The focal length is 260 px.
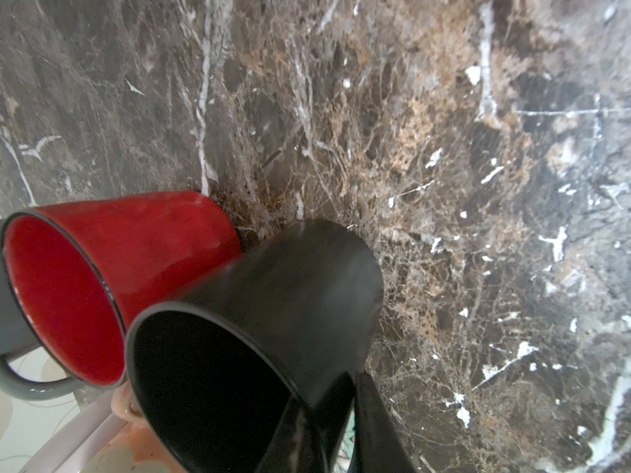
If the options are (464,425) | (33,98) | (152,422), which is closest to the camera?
(152,422)

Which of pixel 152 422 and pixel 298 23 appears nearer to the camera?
pixel 152 422

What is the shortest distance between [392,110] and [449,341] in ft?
0.406

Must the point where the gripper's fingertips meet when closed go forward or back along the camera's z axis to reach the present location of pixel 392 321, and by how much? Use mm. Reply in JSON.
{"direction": "forward", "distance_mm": 66}

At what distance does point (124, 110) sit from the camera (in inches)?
8.02

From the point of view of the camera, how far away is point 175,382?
4.66 inches

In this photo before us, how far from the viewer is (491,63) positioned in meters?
0.107

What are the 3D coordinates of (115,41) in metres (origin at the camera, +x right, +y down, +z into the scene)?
(-0.133, -0.123, 0.189)

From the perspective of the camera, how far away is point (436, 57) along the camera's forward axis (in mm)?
115

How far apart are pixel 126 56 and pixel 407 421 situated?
30.0 centimetres

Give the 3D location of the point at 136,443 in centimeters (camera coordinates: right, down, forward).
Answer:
(-11.9, 13.0, 18.8)

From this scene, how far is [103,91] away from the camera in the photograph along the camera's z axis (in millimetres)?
206

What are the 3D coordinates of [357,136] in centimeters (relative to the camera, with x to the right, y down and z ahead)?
(2.3, -4.9, 13.9)

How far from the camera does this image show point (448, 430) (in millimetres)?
165

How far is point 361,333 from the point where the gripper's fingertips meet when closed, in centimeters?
2.4

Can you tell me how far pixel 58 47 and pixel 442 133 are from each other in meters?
0.281

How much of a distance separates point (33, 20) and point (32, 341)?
220 mm

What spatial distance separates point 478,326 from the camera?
0.139 metres

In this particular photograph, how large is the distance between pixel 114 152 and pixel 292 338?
0.225 m

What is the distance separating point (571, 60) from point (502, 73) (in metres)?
0.024

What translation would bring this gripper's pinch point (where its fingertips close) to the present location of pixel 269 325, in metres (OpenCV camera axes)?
(-0.020, -0.026, -0.014)

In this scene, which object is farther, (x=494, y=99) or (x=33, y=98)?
(x=33, y=98)

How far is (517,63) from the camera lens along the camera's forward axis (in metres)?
0.104

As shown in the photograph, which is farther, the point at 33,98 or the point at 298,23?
the point at 33,98

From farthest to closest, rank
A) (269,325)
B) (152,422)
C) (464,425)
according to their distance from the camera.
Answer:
(464,425)
(152,422)
(269,325)

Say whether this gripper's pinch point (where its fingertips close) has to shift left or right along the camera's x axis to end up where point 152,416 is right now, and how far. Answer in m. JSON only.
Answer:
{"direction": "left", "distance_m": 0.070}

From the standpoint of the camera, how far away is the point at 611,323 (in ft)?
0.372
